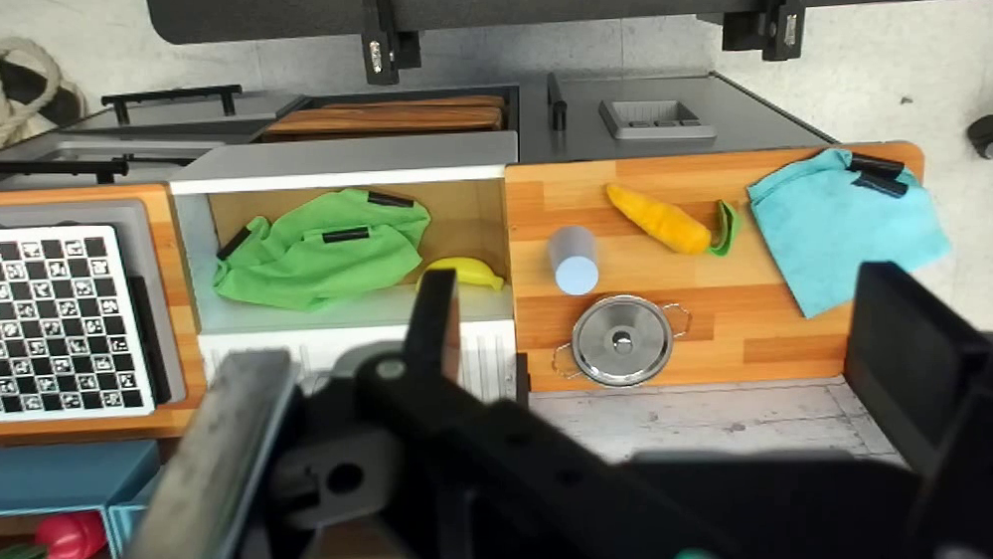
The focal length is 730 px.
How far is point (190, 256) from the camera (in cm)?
78.3
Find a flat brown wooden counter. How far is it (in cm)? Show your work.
Location: (744, 330)
Endpoints: (672, 156), (686, 383)
Span in the image = √((686 − 672)² + (383 − 156)²) = 227 px
Actual span ≈ 23.7 cm
Depth = focal length × actual span / span in the image = 730 × 23.7 / 227 = 76.2 cm
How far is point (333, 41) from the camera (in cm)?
125.4
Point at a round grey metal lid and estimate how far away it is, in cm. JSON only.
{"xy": [621, 340], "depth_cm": 73.0}
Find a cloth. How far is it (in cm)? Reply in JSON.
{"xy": [829, 215], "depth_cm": 68.1}
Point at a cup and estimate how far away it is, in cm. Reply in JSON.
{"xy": [575, 256], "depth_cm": 66.3}
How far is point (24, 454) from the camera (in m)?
0.750
